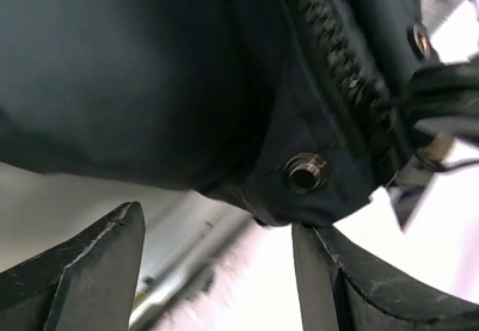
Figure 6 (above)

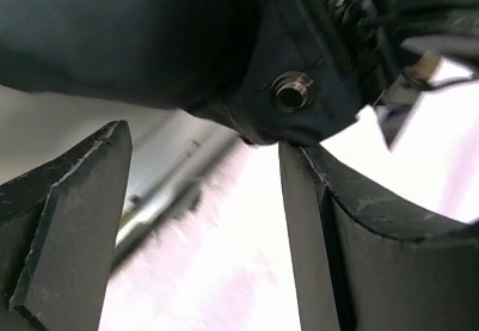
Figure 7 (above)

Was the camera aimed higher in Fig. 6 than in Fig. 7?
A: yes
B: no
A
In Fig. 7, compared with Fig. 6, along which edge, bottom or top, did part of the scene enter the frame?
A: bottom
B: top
A
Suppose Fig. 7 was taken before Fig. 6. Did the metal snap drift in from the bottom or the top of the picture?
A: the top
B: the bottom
A
